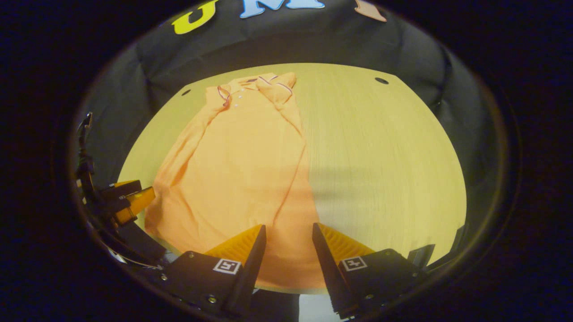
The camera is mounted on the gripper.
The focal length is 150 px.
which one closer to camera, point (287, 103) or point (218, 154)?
point (218, 154)

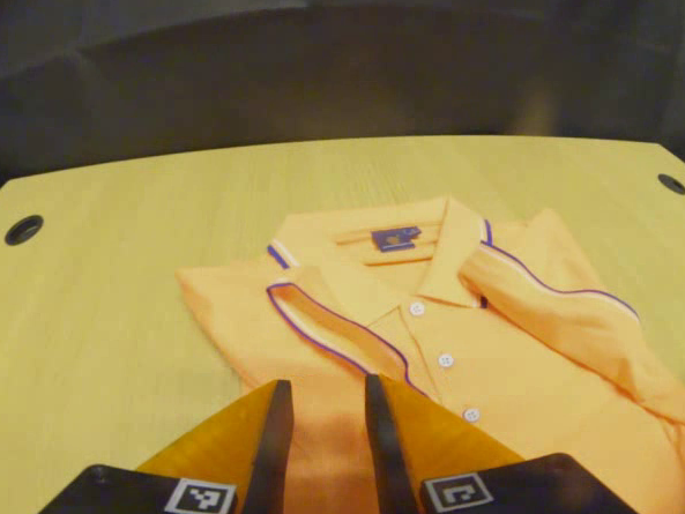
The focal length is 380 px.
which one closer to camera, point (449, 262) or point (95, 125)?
point (449, 262)

